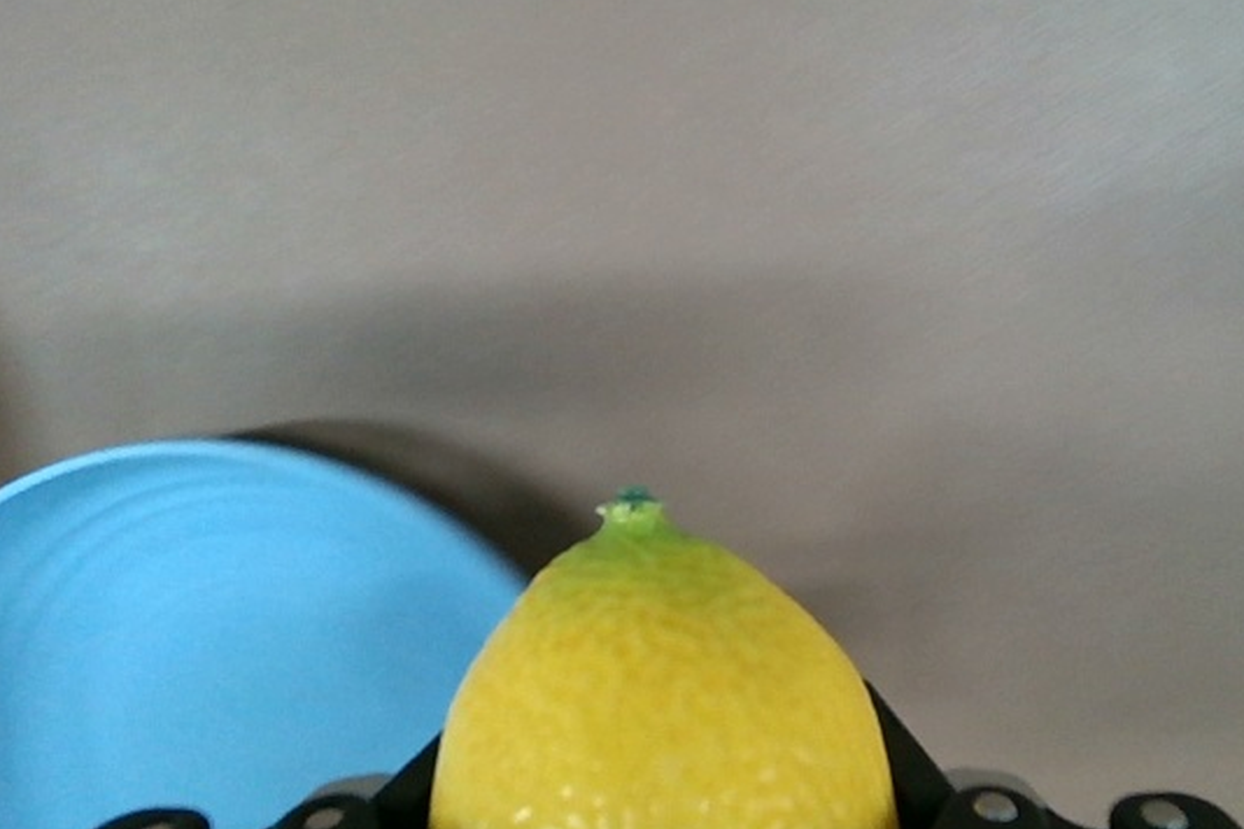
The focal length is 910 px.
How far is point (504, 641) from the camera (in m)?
0.114
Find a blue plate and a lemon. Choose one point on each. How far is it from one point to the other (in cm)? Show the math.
Blue plate: pixel (238, 627), depth: about 22.3 cm
Lemon: pixel (662, 762), depth: about 9.6 cm
Offset in the image plane: about 11.9 cm
Depth offset = 22.3 - 9.6 = 12.7 cm
Straight-line distance = sqrt(offset in the image plane^2 + depth offset^2) = sqrt(11.9^2 + 12.7^2) = 17.4 cm
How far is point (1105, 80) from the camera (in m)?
0.199
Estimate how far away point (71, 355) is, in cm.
22.5
